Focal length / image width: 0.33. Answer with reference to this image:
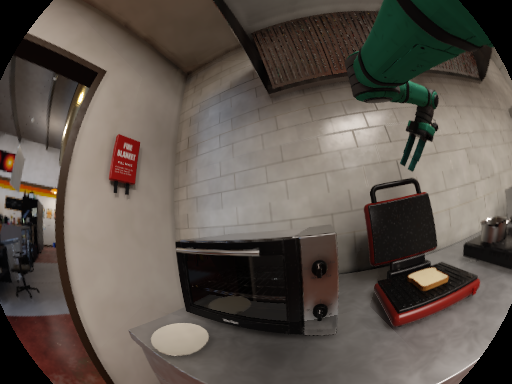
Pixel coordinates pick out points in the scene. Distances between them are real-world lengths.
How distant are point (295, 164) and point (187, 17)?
1.513m

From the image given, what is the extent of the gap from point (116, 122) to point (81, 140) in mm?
279

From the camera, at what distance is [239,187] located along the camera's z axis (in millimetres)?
953

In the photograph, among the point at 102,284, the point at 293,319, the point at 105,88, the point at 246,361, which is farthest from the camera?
the point at 105,88

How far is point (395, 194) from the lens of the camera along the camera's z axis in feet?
1.998

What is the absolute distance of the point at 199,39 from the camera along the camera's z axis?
1026 mm

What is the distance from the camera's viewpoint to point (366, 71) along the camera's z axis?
170 mm

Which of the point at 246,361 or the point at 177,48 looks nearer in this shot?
the point at 246,361

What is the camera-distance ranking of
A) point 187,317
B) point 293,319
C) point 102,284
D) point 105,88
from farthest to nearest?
point 105,88, point 102,284, point 187,317, point 293,319

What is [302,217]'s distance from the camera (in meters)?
0.788

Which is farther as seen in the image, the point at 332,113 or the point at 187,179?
the point at 187,179

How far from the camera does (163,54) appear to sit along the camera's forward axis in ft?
3.531

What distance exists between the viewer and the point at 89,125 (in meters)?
0.568

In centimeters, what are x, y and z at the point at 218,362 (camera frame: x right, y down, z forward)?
(-7.7, 34.8, 21.0)

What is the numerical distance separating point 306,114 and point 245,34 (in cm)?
67.8

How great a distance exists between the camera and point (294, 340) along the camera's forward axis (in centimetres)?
27.6

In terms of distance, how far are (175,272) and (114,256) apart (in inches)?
19.17

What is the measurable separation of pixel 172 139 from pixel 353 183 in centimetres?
132.3

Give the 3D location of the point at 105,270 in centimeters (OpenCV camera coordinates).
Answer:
(-80.8, 42.2, 57.4)

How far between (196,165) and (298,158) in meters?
0.698

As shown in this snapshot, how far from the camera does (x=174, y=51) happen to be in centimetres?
108.5

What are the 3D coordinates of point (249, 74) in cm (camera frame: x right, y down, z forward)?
(-5.0, -89.7, 106.7)
